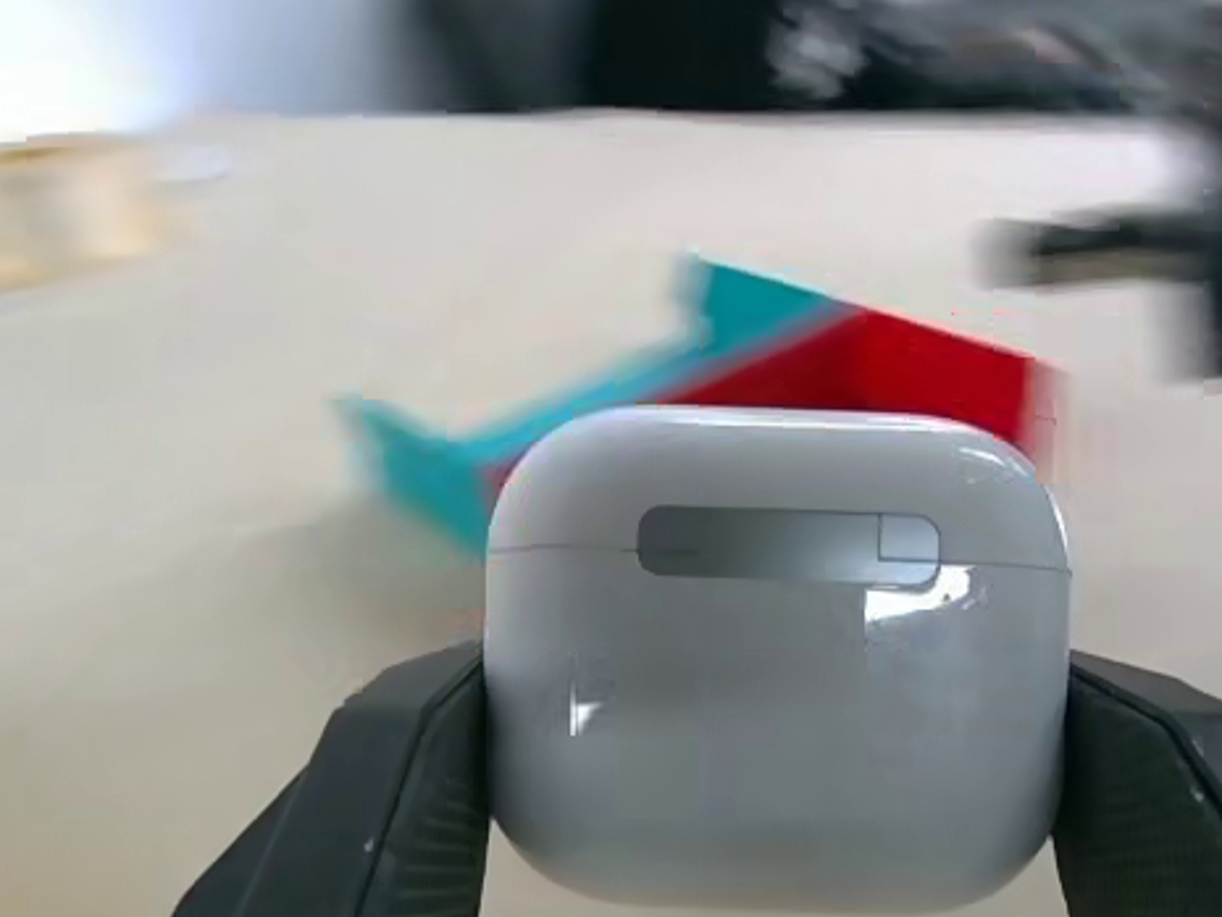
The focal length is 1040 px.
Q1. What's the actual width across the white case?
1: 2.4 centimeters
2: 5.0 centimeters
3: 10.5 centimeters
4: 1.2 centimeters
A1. 2

